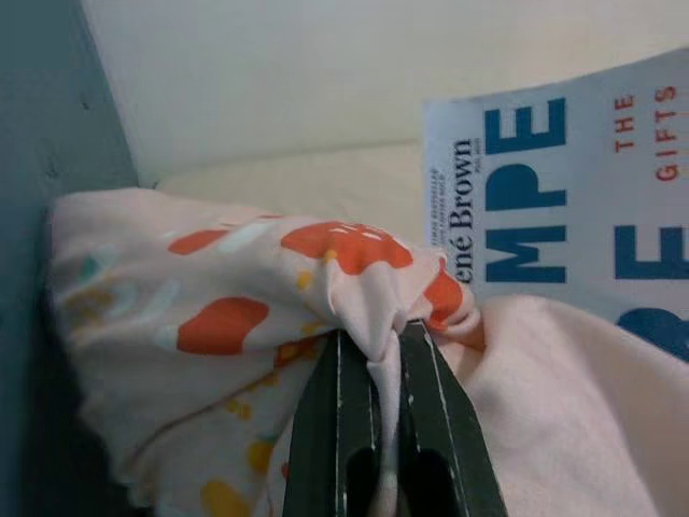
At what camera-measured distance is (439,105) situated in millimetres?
222

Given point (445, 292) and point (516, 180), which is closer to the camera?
point (445, 292)

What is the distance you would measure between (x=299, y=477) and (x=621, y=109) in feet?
0.612

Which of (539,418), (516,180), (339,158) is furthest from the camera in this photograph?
(339,158)

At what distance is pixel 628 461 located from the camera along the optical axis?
9.6 cm

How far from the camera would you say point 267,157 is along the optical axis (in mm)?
853

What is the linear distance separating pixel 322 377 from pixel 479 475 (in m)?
0.030

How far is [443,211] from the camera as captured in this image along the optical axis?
226 mm

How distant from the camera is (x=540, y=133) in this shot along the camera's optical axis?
19.7cm

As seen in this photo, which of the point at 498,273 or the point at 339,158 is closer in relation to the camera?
the point at 498,273

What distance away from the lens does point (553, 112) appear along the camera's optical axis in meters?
0.193

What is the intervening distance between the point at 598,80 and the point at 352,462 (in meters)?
0.186

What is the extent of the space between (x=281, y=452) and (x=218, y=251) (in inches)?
2.40

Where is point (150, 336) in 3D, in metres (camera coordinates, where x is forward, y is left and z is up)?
(0.127, 0.057, -0.023)

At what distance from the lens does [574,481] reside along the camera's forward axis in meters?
0.088

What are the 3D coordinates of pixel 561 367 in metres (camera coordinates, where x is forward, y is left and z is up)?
(0.109, -0.054, -0.028)

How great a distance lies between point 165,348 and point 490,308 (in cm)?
9.3

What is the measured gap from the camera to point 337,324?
8.6 cm

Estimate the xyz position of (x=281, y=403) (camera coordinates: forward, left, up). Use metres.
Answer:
(0.113, 0.017, -0.038)

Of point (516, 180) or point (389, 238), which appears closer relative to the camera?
point (389, 238)

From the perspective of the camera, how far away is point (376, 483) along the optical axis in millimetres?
71

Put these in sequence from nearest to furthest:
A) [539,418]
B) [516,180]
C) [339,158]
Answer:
1. [539,418]
2. [516,180]
3. [339,158]

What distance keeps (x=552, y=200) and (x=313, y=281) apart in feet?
0.462
